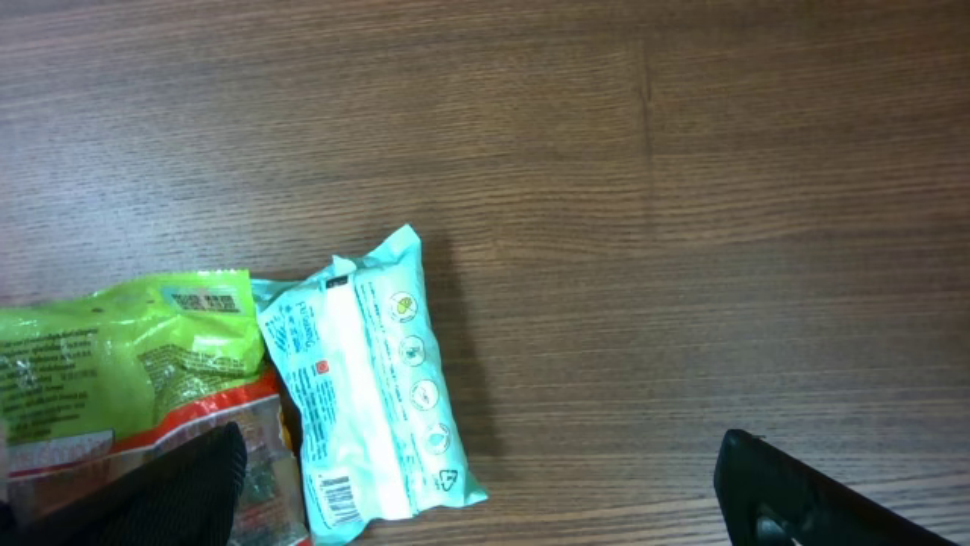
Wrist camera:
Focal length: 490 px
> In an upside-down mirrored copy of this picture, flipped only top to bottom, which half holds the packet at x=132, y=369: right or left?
Left
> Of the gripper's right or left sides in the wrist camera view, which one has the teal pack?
Left
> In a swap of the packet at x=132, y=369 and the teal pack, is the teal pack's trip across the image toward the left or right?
Left
